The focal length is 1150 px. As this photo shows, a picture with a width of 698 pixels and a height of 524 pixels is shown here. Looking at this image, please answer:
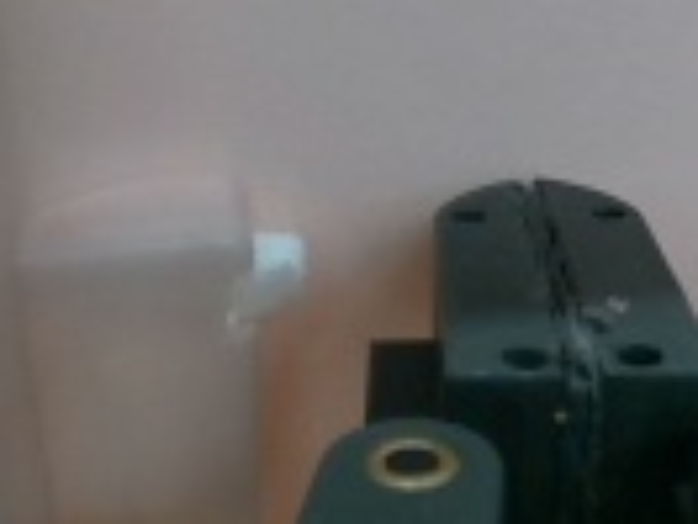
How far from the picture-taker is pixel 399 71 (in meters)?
0.120

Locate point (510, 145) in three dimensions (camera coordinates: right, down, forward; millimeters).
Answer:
(19, -13, 130)

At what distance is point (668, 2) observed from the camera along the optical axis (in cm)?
12.4

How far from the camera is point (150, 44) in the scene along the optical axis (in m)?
0.110

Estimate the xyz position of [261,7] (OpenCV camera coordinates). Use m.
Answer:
(-0.008, -0.025, 0.112)

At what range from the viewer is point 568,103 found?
5.05 inches

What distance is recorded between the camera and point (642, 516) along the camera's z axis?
8.1 centimetres

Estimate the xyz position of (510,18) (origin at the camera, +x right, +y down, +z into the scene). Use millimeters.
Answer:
(17, -26, 120)

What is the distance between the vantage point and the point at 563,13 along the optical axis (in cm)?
12.2

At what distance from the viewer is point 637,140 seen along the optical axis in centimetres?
13.4

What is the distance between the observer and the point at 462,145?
12.8 cm

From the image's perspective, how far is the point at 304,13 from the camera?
11.3 cm
